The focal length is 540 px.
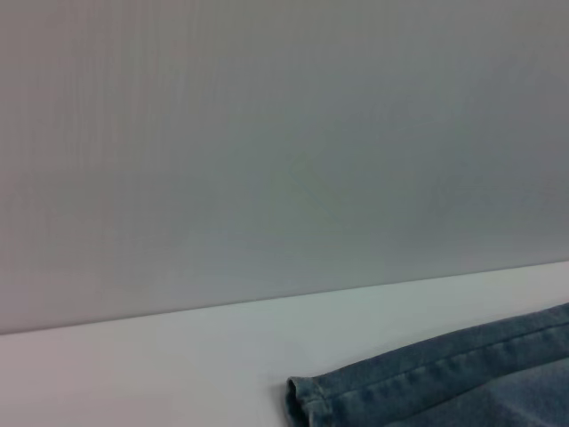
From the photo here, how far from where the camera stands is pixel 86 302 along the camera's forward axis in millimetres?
318

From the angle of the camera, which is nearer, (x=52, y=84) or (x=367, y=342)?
(x=52, y=84)

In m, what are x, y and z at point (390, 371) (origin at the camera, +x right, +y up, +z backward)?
(0.069, -0.096, -0.335)

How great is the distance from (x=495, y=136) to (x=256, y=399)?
21.4 cm

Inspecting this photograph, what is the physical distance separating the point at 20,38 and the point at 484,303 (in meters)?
0.345

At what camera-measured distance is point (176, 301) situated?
0.343 m

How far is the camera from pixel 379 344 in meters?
0.354

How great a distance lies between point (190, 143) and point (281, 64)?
0.193 feet

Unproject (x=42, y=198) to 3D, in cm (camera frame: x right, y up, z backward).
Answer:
(-11.4, 0.8, -26.3)

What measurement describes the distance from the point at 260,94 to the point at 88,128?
8.2cm

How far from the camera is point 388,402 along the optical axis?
1.044 feet

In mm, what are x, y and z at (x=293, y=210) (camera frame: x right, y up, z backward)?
(9, 3, -325)

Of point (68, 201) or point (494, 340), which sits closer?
point (68, 201)

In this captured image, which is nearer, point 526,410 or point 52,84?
point 52,84

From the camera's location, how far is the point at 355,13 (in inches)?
9.97

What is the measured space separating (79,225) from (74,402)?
0.092 meters

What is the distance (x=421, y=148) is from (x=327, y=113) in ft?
0.240

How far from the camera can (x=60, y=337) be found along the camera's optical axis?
1.023ft

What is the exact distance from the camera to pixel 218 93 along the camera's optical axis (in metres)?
0.257

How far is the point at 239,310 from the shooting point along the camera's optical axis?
13.88 inches

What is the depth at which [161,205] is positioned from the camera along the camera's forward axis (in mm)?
290
